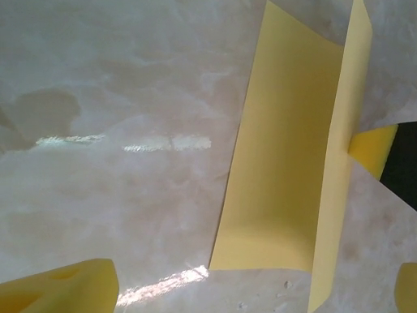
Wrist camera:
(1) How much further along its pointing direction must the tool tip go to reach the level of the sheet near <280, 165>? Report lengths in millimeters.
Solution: 150
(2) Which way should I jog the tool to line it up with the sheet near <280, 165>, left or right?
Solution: right
